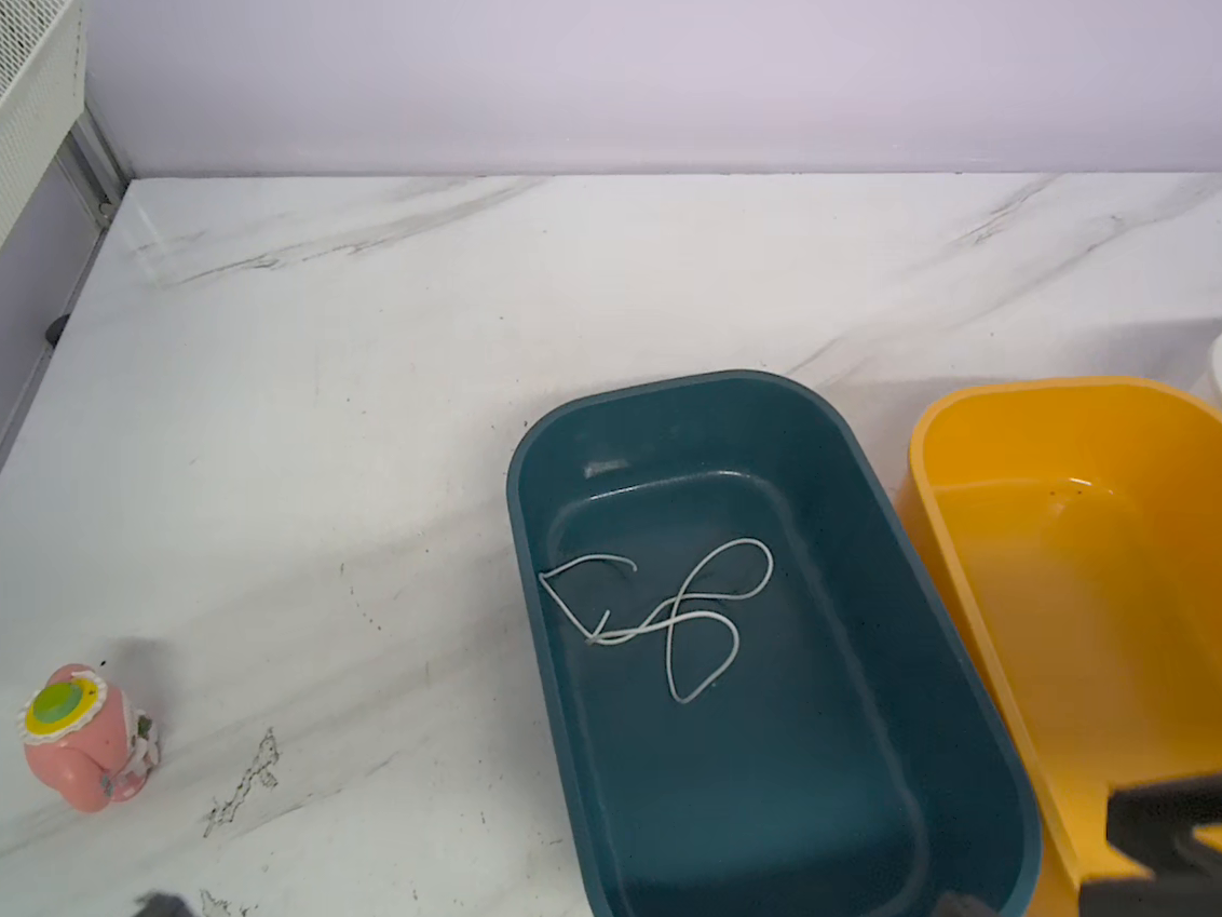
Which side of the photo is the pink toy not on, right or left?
Right.
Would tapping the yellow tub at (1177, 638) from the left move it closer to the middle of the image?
No.
